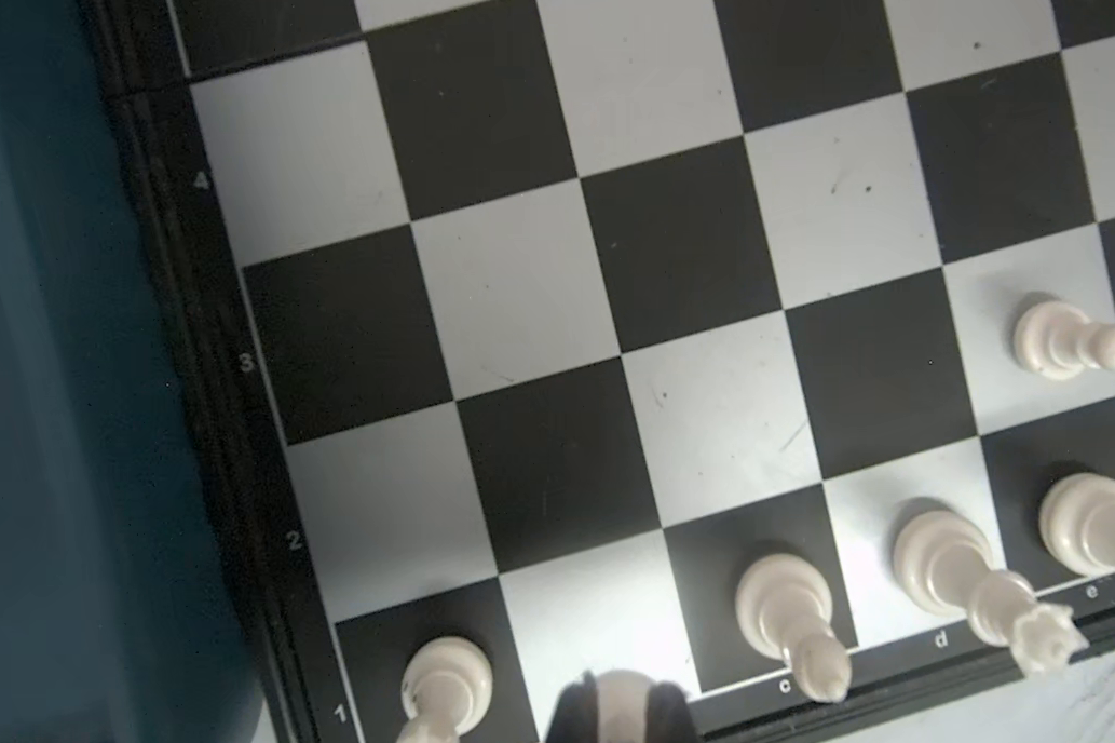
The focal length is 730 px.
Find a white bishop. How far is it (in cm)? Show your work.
Location: (787, 608)
Endpoints: (769, 555), (812, 700)
Apparent size = √((812 − 769)² + (700 − 555)²) = 151 px
True size ≈ 3.0 cm
Distance from the camera = focal length × true size ÷ apparent size = 730 × 3.0 ÷ 151 = 14.5 cm
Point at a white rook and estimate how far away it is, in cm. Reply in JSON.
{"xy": [445, 687], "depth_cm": 14.3}
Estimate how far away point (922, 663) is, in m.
0.159
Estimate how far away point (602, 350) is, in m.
0.153
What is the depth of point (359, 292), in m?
0.150
